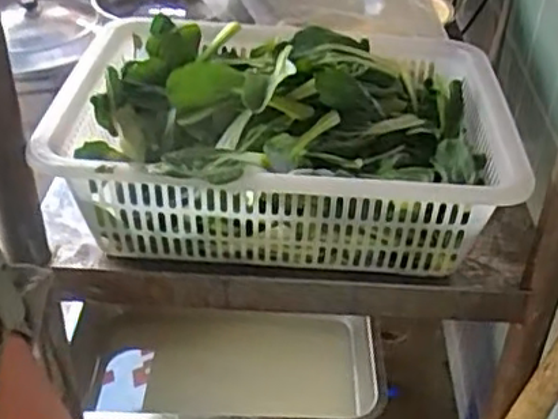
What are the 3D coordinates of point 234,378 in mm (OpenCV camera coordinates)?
(-63, 242, 1087)

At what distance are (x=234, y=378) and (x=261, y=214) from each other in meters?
0.528

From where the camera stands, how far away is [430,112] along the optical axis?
760mm

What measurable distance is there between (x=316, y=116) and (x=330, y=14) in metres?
0.130

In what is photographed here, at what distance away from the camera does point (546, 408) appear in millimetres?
693

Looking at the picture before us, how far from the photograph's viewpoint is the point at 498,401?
721 mm

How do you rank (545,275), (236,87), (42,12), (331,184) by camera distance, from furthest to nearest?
(42,12) → (236,87) → (545,275) → (331,184)

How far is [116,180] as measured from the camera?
58.7cm

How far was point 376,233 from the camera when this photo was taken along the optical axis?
0.623 metres

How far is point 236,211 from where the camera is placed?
0.617 meters

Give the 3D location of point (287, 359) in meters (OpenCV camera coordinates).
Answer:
(0.013, 0.213, 1.073)

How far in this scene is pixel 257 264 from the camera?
662 mm

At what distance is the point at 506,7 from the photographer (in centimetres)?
107.1

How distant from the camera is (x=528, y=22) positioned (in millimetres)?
1022

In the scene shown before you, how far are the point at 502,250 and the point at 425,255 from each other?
0.101 metres

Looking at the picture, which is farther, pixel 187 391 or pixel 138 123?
pixel 187 391

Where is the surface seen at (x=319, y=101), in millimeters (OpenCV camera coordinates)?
(38, -101, 711)

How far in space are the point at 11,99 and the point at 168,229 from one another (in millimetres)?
156

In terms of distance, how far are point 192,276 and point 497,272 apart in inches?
10.60

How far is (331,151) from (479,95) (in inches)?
6.92

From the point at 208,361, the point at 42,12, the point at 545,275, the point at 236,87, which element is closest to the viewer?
the point at 545,275

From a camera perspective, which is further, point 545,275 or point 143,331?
point 143,331

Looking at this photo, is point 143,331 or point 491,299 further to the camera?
point 143,331
